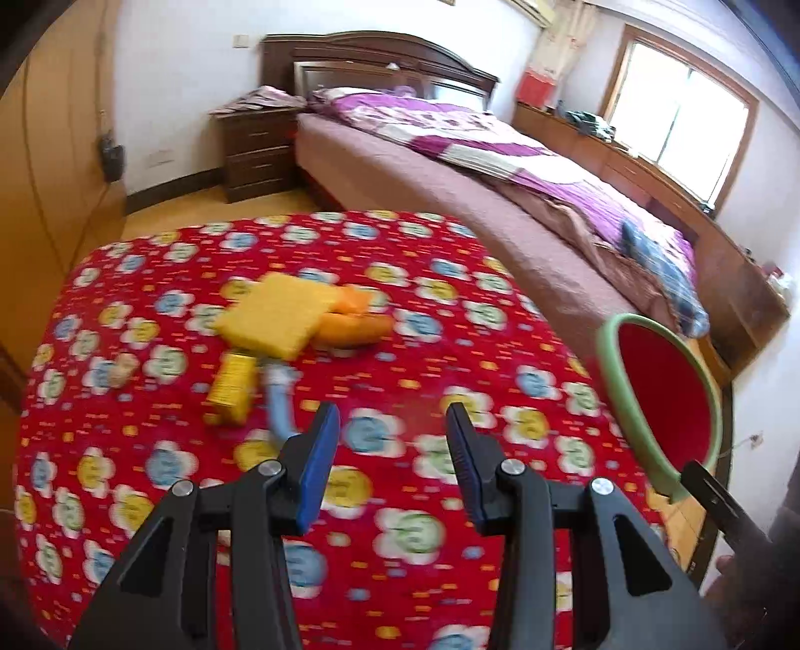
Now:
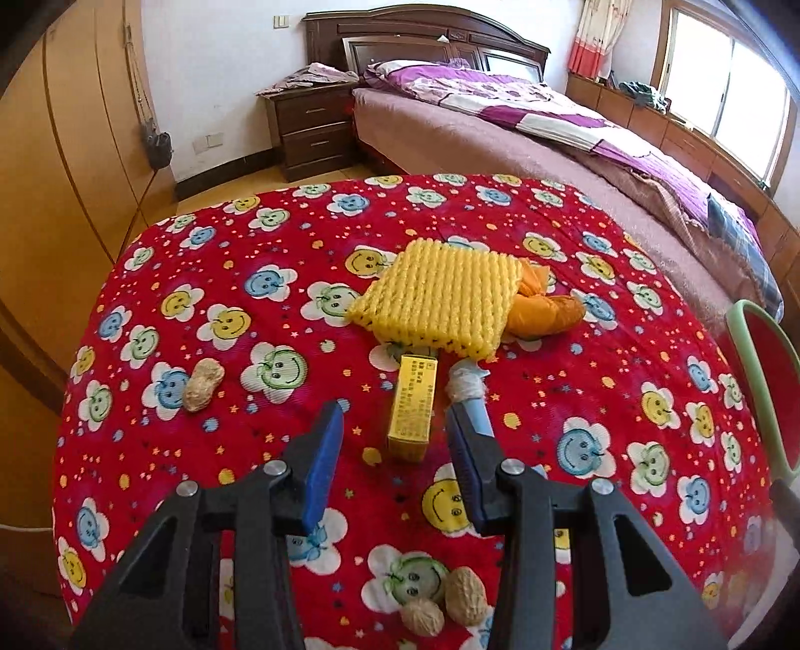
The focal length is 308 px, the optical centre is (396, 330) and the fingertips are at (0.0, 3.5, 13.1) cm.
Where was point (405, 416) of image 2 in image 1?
[221, 389]
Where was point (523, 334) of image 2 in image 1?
[334, 344]
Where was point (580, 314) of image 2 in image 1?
[383, 329]
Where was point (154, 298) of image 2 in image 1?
[96, 310]
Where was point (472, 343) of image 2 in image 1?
[276, 348]
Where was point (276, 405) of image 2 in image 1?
[163, 385]
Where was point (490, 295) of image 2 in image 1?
[298, 314]
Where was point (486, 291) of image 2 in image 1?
[297, 311]
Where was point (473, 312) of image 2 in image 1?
[283, 326]
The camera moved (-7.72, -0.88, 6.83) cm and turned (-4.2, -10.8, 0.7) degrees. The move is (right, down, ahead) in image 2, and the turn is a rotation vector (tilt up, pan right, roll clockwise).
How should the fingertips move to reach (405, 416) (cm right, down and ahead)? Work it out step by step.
In image 1: (221, 389)
Lens distortion: too large to triangulate
Estimated depth ≈ 11.7 cm
Right of the camera = (x - centre x) · depth / focal length = (405 - 396) · 11.7 / 308 = 0.3 cm
Down from the camera = (y - centre y) · depth / focal length = (416 - 330) · 11.7 / 308 = 3.3 cm
From the fingertips = (right, down, depth) - fingertips = (0.3, 3.3, 11.7) - (0.0, 3.5, 13.1) = (0.3, -0.2, -1.4) cm
Would the fingertips close on that exact spot? yes
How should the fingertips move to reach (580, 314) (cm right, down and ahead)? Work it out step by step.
In image 1: (383, 329)
Lens distortion: too large to triangulate
Estimated depth ≈ 16.2 cm
Right of the camera ≈ 11.1 cm
Down from the camera ≈ -0.9 cm
From the fingertips = (right, down, depth) - fingertips = (11.1, -0.9, 16.2) - (0.0, 3.5, 13.1) = (11.1, -4.4, 3.1) cm
Would the fingertips close on that exact spot? no
